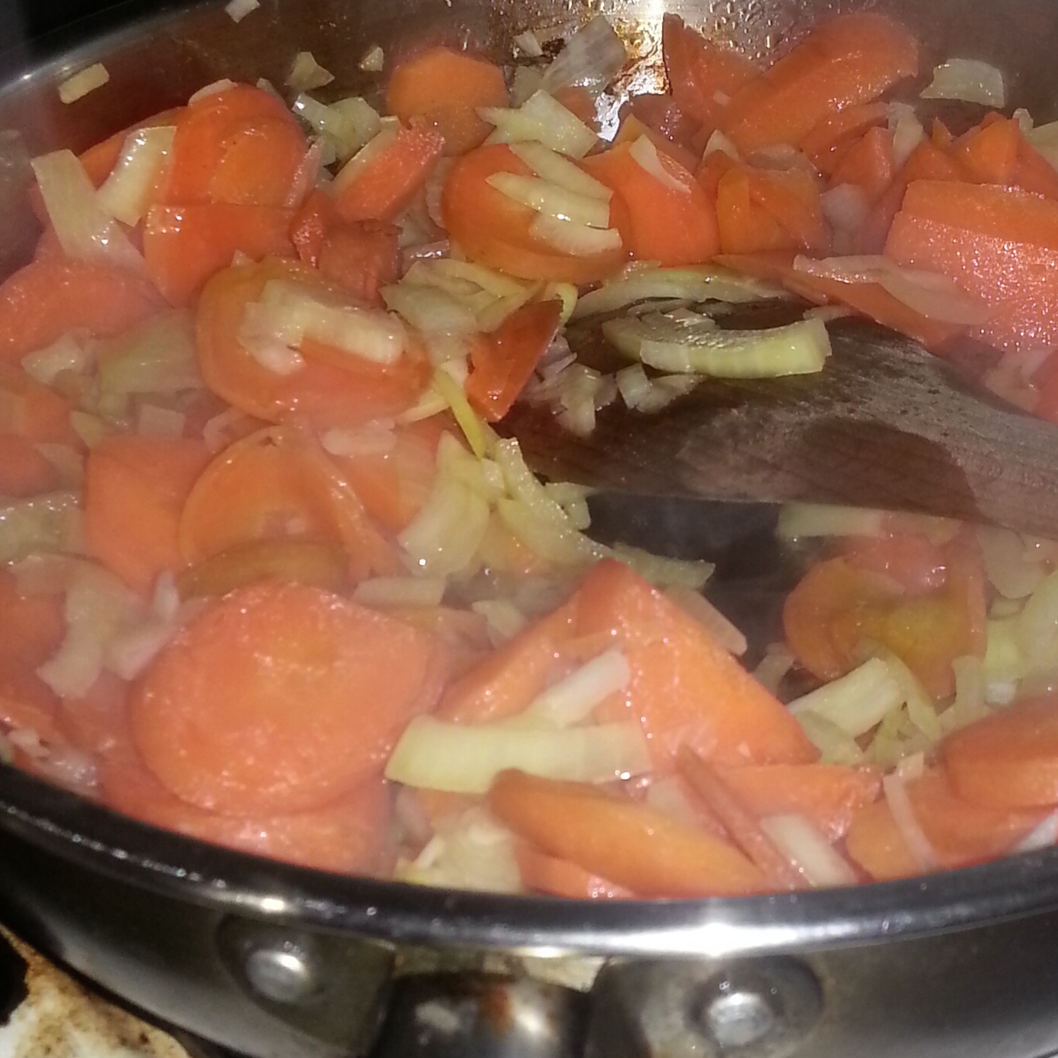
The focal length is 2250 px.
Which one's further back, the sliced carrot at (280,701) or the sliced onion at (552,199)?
the sliced onion
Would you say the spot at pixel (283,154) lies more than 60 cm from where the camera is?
no
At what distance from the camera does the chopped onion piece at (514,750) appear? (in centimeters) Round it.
about 30 cm
